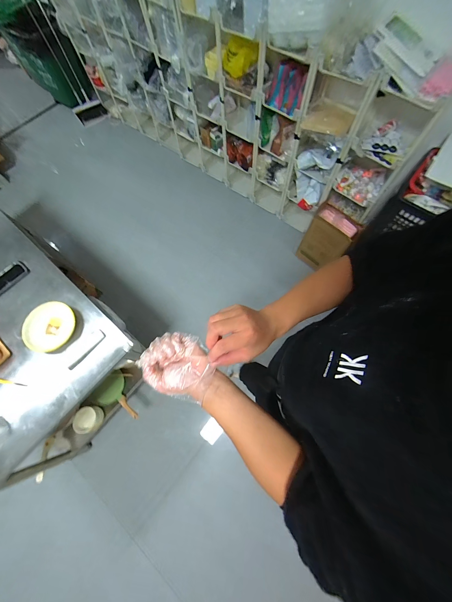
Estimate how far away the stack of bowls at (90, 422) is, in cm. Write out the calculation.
Endpoints: (72, 420), (103, 419)
Actual size: about 16.9 cm
Apparent size = sqrt((103 - 72)^2 + (420 - 419)^2) = 31 px
Focal length: about 230 px
Depth = focal length * actual size / apparent size = 230 * 16.9 / 31 = 125.4 cm
